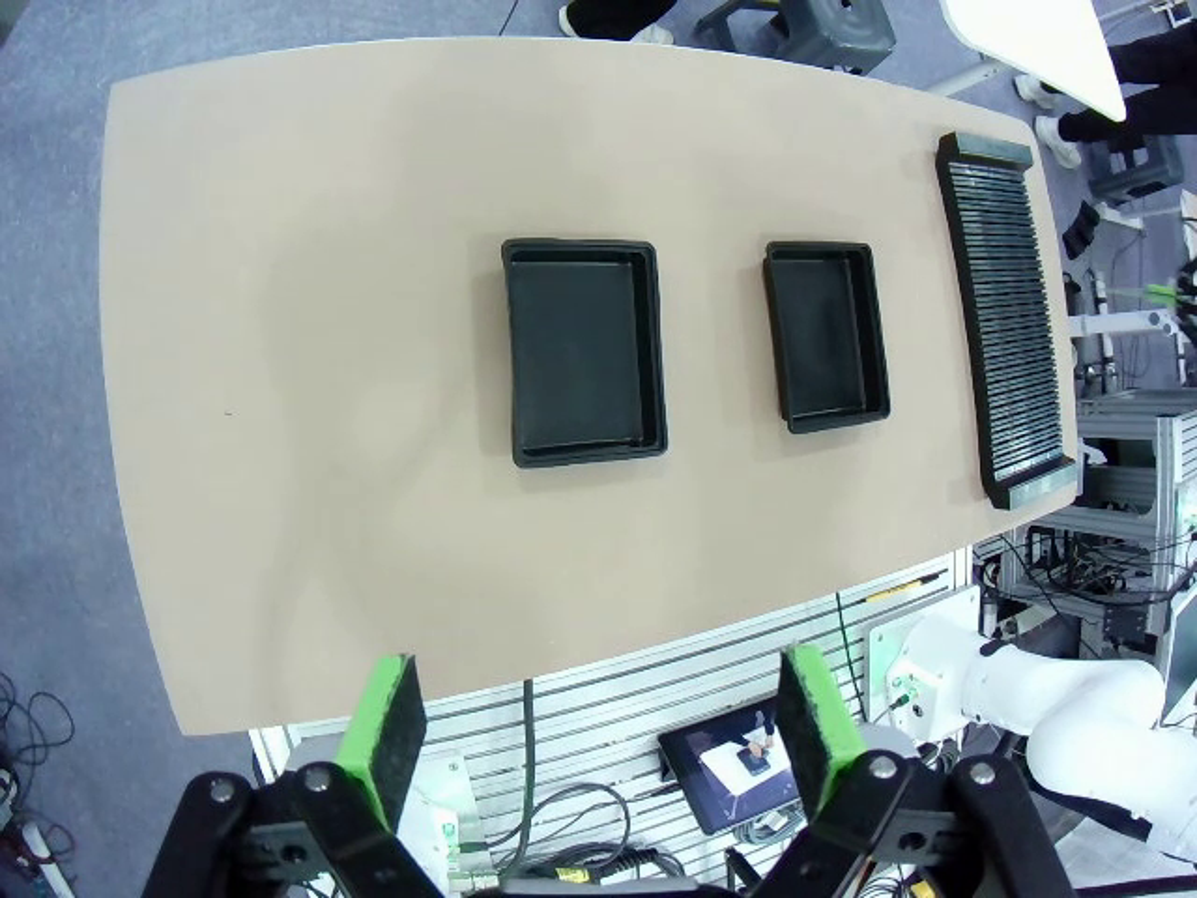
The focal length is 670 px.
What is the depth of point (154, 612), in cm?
47.7
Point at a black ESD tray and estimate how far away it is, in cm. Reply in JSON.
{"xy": [584, 304], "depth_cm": 58.7}
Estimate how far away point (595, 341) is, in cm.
59.2
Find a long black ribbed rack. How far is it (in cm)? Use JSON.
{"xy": [1016, 382], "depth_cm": 76.1}
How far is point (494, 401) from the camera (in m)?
0.567
